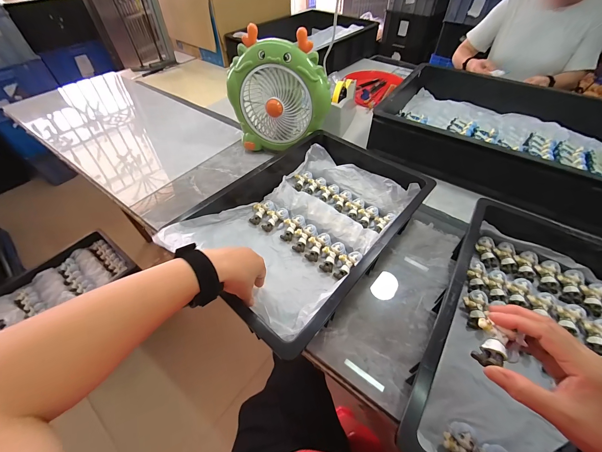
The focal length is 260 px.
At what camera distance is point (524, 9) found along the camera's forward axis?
0.870 meters

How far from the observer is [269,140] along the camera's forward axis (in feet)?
2.327

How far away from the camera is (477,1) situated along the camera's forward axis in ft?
4.787

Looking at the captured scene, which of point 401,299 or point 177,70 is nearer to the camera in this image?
point 401,299

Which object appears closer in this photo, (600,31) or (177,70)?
(600,31)

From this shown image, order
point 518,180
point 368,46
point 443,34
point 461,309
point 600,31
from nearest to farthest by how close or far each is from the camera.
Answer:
point 461,309
point 518,180
point 600,31
point 368,46
point 443,34

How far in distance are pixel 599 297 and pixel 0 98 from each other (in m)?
2.700

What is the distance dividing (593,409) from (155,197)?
75.7 centimetres

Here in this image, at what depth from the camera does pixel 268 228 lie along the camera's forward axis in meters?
0.535

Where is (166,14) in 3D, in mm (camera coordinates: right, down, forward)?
(-571, -892, 1090)

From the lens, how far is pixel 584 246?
1.449ft

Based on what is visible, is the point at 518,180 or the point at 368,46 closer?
the point at 518,180

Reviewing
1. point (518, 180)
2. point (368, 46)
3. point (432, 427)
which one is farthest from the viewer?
point (368, 46)

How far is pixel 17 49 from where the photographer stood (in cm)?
146.2

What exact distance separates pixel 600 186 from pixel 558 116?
325 mm

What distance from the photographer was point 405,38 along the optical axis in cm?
191.0

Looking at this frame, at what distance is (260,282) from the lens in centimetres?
41.5

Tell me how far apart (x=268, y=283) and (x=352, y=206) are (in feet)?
0.825

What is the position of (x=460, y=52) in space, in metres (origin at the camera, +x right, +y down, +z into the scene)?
(0.645, -0.698, 1.041)

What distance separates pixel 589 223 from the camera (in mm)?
490

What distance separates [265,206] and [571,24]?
1.103 m

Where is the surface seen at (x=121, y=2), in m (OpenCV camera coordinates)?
(-1.084, -1.351, 1.559)

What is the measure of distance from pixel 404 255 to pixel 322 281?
0.593ft
